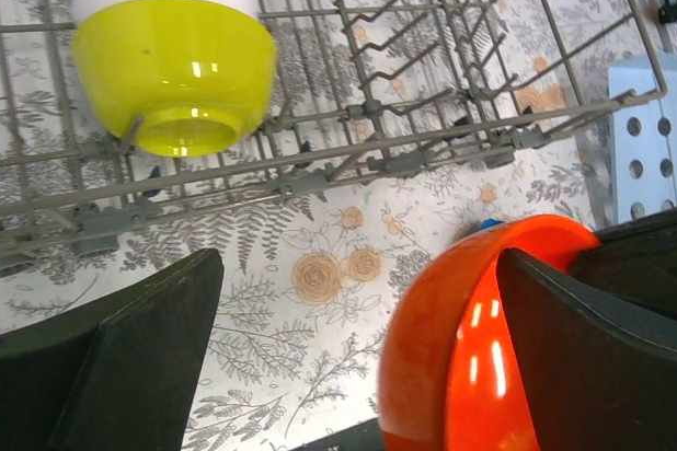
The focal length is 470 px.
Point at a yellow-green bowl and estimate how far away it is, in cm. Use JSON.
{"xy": [174, 56], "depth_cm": 23.1}
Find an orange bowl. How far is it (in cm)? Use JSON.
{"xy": [452, 404], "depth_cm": 11.3}
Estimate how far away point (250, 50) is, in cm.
25.4
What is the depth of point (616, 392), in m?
0.081
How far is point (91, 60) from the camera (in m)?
0.237
